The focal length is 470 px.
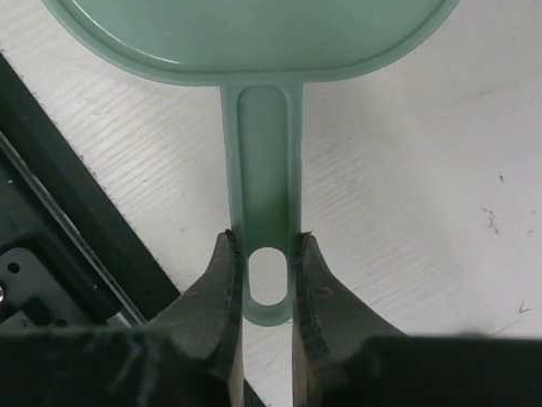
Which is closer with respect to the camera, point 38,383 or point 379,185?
point 38,383

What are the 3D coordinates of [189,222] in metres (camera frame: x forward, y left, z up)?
(0.248, 0.044, -0.009)

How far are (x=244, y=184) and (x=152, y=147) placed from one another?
0.115 meters

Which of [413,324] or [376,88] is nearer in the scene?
[376,88]

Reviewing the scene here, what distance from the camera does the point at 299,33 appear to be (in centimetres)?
12.2

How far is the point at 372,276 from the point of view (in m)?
0.259

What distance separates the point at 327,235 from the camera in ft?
0.826

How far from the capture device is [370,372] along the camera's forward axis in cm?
4.0

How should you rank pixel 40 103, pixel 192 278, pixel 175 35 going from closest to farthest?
1. pixel 175 35
2. pixel 40 103
3. pixel 192 278

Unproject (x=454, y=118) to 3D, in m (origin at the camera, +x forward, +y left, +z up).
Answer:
(0.236, -0.092, 0.043)

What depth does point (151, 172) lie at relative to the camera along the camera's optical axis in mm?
240

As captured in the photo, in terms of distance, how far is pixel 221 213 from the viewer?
24.7cm

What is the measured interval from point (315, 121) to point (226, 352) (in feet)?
0.586

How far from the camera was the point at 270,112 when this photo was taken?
0.424ft

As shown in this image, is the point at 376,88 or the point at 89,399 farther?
the point at 376,88

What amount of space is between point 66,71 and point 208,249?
113 millimetres

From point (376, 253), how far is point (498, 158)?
0.265 feet

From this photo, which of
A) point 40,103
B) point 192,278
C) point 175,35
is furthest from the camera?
point 192,278

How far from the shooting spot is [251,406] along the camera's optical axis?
28.2 cm

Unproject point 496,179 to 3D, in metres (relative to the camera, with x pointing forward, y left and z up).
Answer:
(0.245, -0.118, 0.013)

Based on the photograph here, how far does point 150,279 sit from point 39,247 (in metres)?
0.064

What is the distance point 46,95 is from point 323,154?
14.0 cm

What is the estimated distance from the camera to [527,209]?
251 mm
